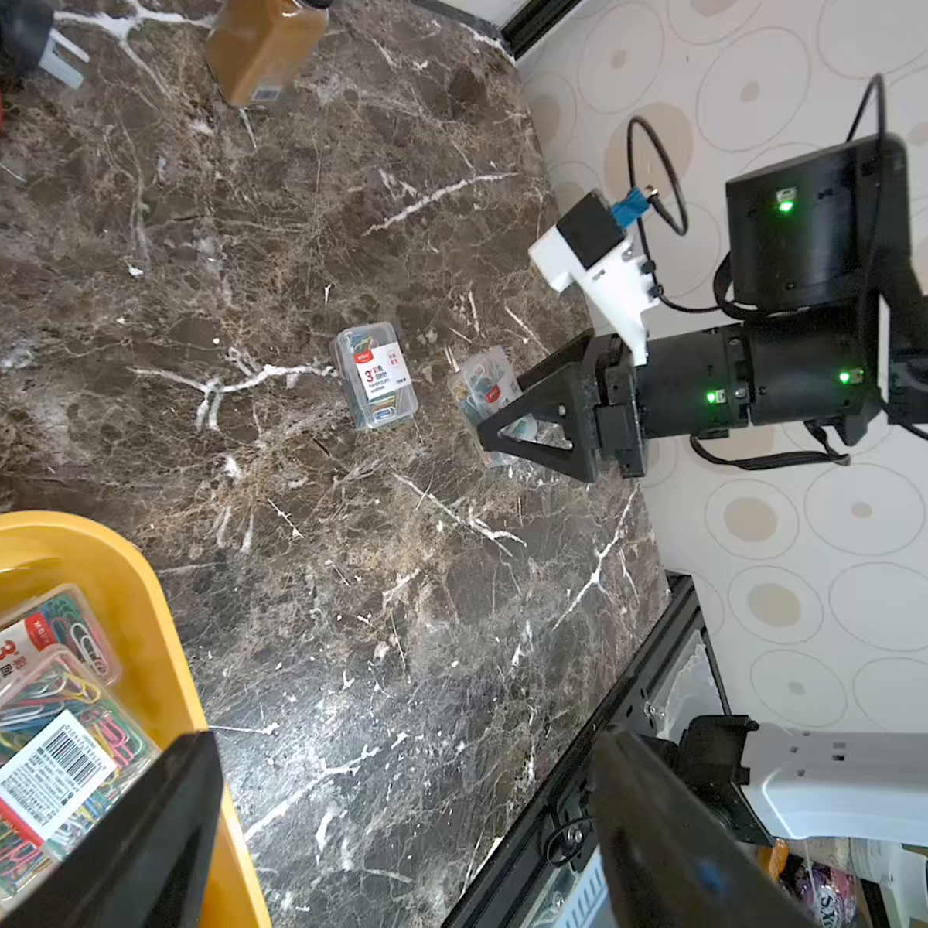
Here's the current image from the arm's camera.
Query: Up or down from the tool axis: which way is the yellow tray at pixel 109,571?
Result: down
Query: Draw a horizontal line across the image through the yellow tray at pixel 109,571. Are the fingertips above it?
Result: no
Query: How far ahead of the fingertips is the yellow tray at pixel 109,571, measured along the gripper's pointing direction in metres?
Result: 0.128m
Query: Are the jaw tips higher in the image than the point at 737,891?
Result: yes
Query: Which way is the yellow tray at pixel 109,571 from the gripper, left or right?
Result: left
